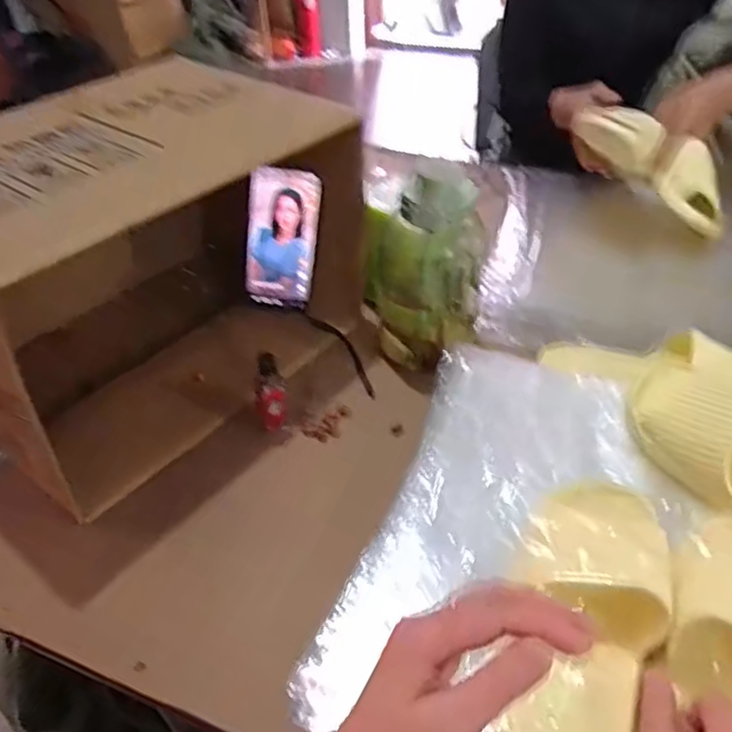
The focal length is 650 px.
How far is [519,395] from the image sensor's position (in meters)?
0.64

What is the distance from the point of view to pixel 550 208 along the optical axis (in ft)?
3.21

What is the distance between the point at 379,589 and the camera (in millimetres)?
494

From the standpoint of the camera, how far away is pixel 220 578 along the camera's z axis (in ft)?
1.77

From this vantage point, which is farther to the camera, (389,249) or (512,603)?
(389,249)

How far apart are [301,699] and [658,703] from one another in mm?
236

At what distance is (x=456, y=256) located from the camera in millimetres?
656

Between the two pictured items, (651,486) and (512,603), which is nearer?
(512,603)

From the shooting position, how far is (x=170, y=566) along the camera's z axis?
53.5cm

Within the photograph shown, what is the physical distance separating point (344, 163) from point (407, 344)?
0.20 meters

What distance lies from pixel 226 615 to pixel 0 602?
19.3cm

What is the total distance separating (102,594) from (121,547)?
5.7cm

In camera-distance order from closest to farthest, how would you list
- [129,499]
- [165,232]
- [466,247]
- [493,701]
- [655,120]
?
[493,701] → [129,499] → [466,247] → [165,232] → [655,120]

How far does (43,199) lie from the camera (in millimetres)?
555

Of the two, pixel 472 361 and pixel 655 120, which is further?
pixel 655 120

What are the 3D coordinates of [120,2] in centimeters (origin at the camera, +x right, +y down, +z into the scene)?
(-90.4, -132.3, 251.6)

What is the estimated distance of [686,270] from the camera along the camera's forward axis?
0.93m

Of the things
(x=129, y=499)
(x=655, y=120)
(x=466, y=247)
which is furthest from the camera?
(x=655, y=120)

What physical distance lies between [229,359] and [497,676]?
0.53 m

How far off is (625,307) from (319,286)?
1.313ft

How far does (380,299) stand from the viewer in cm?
73.8

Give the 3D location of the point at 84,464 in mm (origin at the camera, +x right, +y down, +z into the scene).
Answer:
(-258, 91, 586)

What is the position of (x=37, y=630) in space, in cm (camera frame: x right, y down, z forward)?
(-26.6, 21.4, 50.5)
